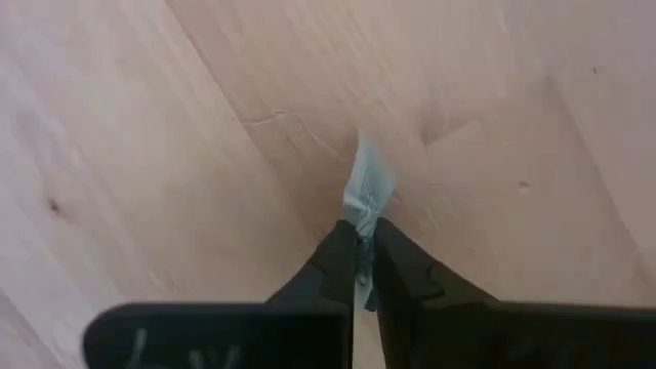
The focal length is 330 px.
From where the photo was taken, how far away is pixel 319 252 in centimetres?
8.0

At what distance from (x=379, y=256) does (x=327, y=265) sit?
0.054 feet

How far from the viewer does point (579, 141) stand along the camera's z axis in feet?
0.35

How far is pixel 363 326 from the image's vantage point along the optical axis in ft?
0.35

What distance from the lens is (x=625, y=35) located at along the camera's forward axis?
10.3cm

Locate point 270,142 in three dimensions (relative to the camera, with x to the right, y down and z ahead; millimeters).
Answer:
(-17, -13, 100)

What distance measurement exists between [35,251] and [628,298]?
192 mm

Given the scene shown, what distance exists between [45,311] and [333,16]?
0.407 ft

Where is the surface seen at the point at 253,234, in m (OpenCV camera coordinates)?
(-0.022, 0.015, 0.103)

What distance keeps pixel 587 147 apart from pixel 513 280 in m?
0.05

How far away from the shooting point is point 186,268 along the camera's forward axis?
0.10 m

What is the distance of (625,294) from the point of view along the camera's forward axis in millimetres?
113

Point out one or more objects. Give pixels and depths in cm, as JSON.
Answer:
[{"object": "pale green Stevia packet", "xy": [370, 183], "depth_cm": 10.3}]

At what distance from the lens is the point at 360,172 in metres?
0.10

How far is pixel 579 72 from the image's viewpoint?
0.10m
